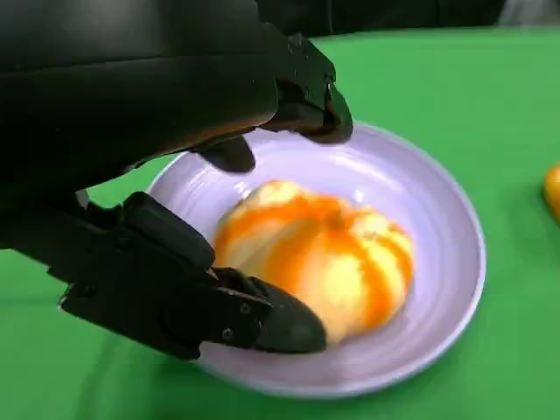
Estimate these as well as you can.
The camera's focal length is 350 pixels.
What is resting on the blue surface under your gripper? The surface is green, not blue, and a plate holding an orange-and-cream object rests on it.
Looking at this photo, what's the depth of the spot at (271, 143)? I need it in m. Leave out the unit. 0.272
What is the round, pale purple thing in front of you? A plate
Guess how far the plate near (437, 218) is from the lens. I need it in m. Leave out the unit. 0.223
Tell me the distance between the point near (324, 254) and the spot at (445, 150). I need it in m. Leave out the unit. 0.179
checking depth order, the point near (324, 254) or the spot at (445, 150) nearer the camera? point near (324, 254)
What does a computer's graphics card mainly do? Renders images for the display
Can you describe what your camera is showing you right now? My black gripper fingers reach in from the left over a pale purple plate on a bright green surface. A rounded, ribbed orange-and-cream object that looks like a small pumpkin or gourd sits on the plate. Part of another orange object shows at the right edge.
